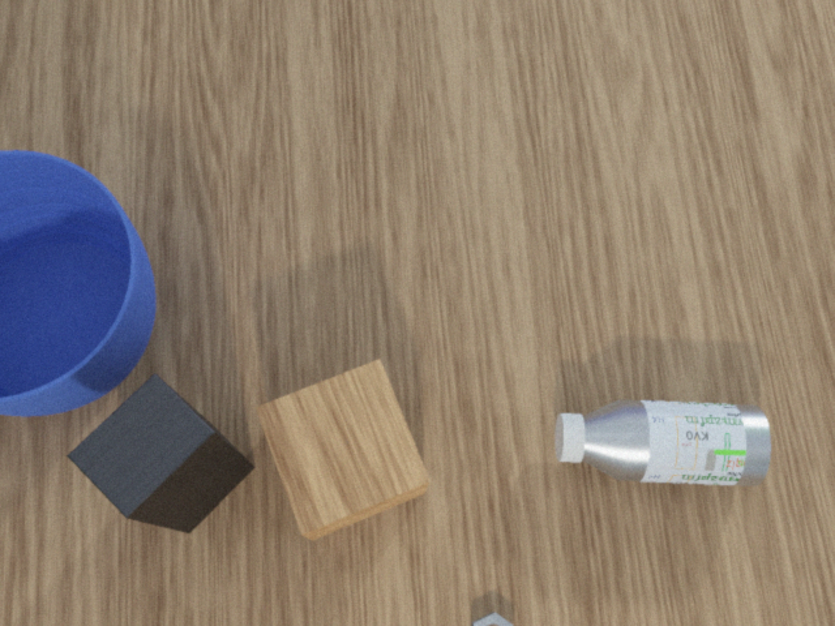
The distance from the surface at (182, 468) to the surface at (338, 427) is 0.102 metres.
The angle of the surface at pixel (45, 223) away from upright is 17°.
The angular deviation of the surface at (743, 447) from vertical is 77°.
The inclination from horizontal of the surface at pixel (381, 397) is 0°.
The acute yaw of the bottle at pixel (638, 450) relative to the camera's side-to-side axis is 2°.
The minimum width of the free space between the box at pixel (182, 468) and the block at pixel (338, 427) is 0.018 metres.
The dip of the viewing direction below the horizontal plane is 73°.
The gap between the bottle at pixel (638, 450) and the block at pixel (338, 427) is 0.085 metres.
